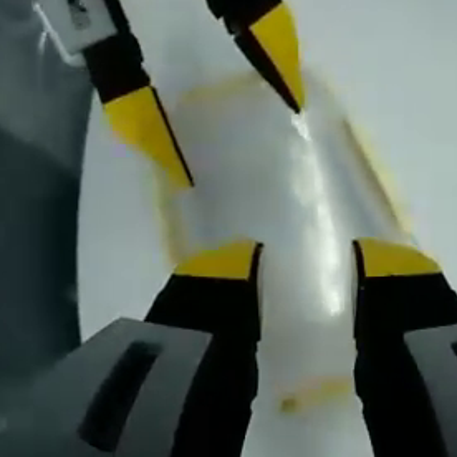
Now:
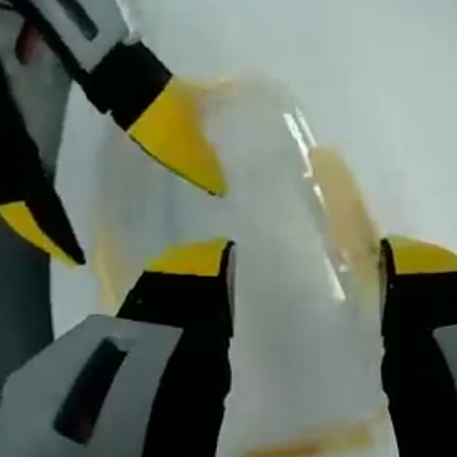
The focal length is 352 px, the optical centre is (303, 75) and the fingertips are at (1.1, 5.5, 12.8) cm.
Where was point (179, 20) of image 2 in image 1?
[209, 24]
